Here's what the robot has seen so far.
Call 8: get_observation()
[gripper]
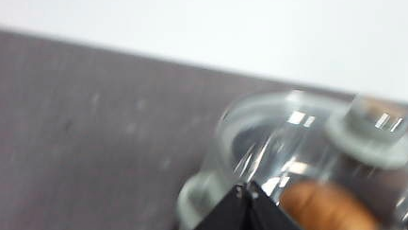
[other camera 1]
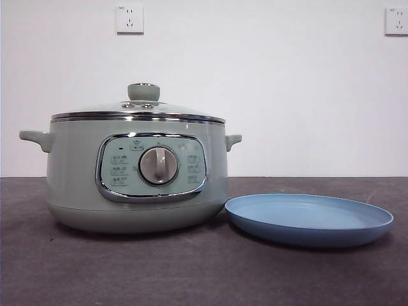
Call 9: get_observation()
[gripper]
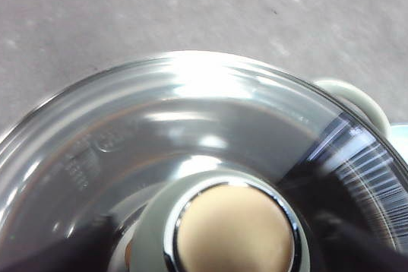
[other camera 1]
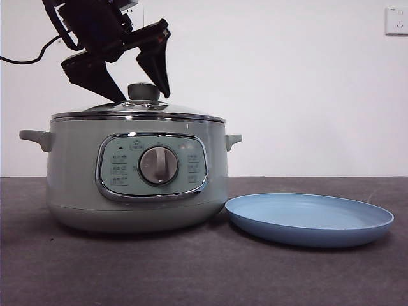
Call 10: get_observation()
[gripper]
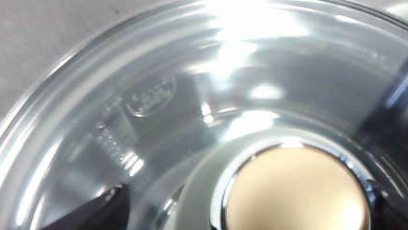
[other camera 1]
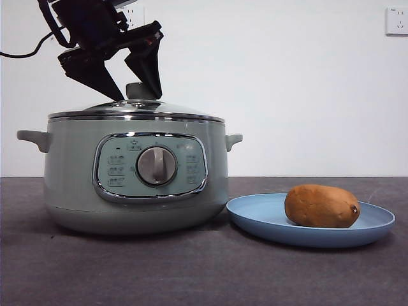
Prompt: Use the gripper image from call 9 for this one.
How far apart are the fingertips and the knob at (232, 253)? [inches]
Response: Looks like 0.9 in.

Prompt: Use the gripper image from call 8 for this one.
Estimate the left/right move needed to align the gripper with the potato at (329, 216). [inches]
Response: Probably 2.7 in to the right.

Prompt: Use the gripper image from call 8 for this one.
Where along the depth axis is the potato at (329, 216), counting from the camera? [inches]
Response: Somewhere near 14.1 in.

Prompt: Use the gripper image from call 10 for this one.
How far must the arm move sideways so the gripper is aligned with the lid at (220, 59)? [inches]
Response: 0.5 in to the left.

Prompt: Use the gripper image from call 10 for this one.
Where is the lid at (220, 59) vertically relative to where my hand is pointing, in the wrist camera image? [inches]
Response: I'd say 0.7 in up.

